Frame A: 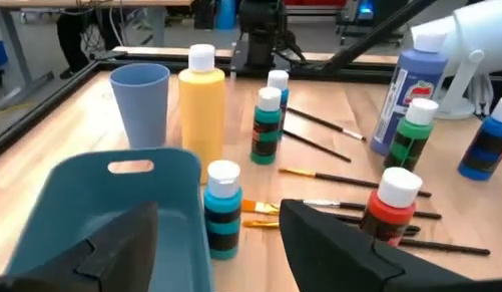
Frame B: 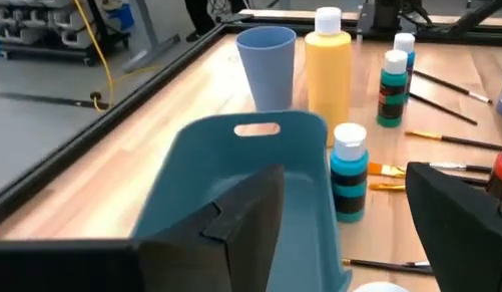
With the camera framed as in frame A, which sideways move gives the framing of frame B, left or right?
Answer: left
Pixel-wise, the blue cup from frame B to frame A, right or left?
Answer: left
